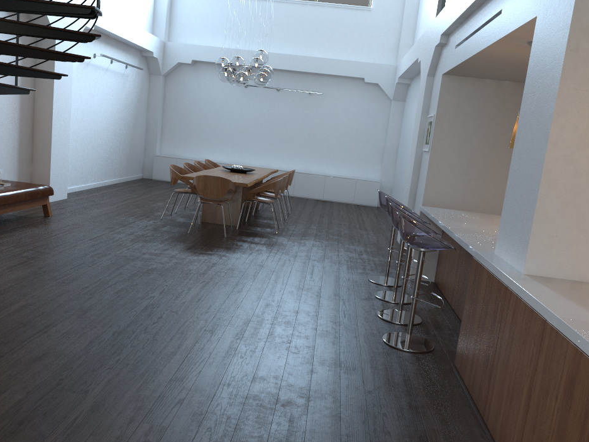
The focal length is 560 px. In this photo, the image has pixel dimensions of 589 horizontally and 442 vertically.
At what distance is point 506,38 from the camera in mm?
4780

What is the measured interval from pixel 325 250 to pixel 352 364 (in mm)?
3823

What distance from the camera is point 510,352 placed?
2.94 metres

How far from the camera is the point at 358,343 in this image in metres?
4.24

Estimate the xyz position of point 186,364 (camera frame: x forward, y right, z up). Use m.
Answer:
(3.51, -0.68, -0.91)

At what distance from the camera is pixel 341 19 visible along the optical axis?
13377 mm

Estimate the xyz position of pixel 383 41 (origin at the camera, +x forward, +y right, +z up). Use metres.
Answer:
(13.37, 2.11, 4.26)

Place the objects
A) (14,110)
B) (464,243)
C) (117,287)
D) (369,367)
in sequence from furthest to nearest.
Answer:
(14,110) → (117,287) → (464,243) → (369,367)

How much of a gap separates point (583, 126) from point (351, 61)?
34.8 feet

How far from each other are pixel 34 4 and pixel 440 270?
190 inches

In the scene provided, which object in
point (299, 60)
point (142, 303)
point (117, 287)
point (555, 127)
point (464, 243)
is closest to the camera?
point (555, 127)

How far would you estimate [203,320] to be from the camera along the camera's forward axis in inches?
170

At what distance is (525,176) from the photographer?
11.3 ft

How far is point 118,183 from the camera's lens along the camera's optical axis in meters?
12.2

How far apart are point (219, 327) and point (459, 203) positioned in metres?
4.59

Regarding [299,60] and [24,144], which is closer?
[24,144]

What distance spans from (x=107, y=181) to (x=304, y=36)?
5.80m

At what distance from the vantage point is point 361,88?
1357cm

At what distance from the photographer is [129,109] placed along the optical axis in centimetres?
1259

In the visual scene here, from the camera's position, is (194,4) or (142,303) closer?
(142,303)

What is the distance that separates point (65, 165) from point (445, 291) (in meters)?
6.59

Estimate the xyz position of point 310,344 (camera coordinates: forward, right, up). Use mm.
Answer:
(4110, 116, -911)

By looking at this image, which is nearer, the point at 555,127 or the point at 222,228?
the point at 555,127
